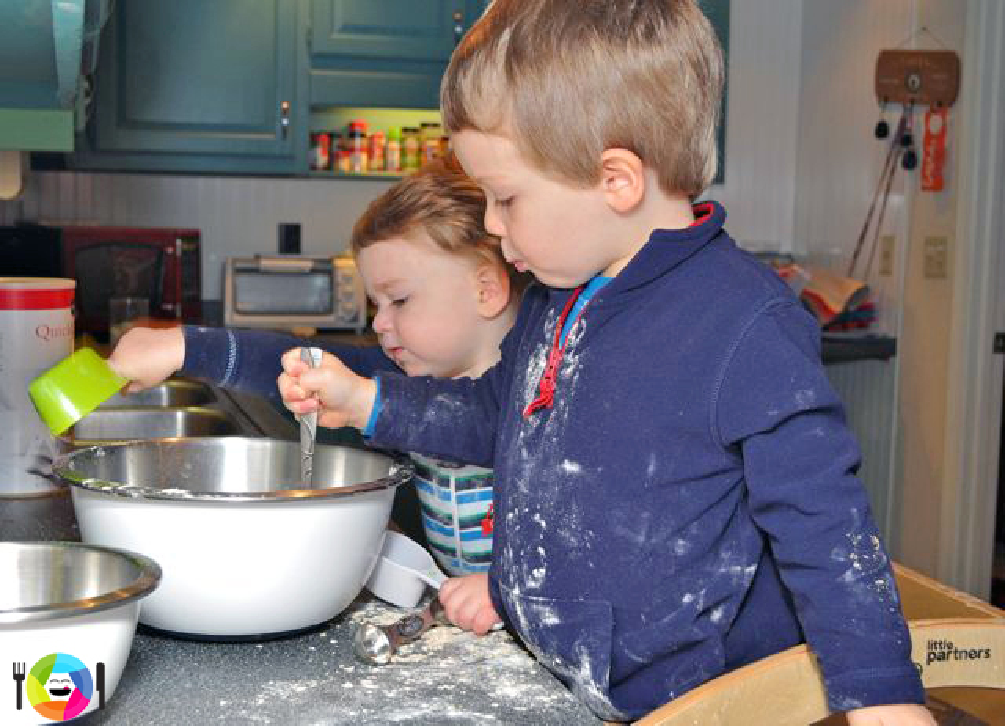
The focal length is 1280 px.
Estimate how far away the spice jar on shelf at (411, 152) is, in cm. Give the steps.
Opposite edges: (411, 127), (410, 171)
Physical size ≈ 14.3 cm
Size in the image = √((411 - 410)² + (171 - 127)²) = 44 px
Distance = focal length · physical size / size in the image = 1280 · 14.3 / 44 = 416.0 cm
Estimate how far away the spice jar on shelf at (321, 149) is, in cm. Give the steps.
Opposite edges: (322, 131), (320, 171)
Physical size ≈ 12.8 cm
Size in the image = √((322 - 320)² + (171 - 131)²) = 40 px
Distance = focal length · physical size / size in the image = 1280 · 12.8 / 40 = 409.6 cm
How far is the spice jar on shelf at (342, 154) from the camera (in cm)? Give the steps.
Opposite edges: (340, 134), (342, 174)
Physical size ≈ 13.3 cm
Size in the image = √((342 - 340)² + (174 - 134)²) = 40 px
Distance = focal length · physical size / size in the image = 1280 · 13.3 / 40 = 425.6 cm
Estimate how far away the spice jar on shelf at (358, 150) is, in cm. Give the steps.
Opposite edges: (356, 127), (359, 174)
Physical size ≈ 15.2 cm
Size in the image = √((359 - 356)² + (174 - 127)²) = 47 px
Distance = focal length · physical size / size in the image = 1280 · 15.2 / 47 = 414.0 cm
